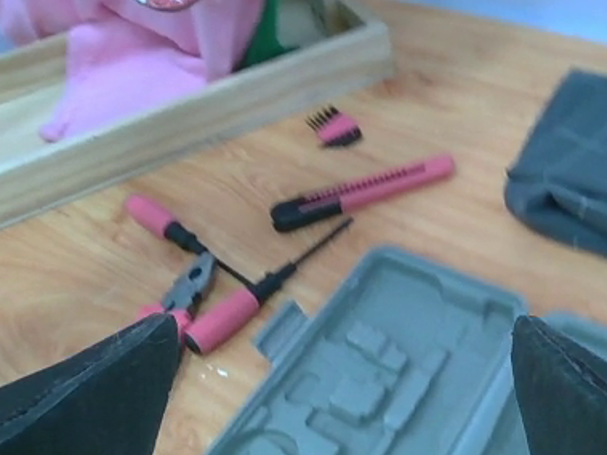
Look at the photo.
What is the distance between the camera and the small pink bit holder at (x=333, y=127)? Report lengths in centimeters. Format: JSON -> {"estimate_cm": 58.8}
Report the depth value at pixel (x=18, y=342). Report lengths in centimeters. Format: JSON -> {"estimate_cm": 48.7}
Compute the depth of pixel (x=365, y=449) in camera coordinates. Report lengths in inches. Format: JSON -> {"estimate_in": 14.1}
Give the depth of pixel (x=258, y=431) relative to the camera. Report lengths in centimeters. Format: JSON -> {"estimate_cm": 37.7}
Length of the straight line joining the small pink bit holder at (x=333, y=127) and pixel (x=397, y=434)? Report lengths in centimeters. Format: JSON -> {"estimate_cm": 31.6}
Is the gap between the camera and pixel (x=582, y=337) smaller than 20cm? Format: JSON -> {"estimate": false}
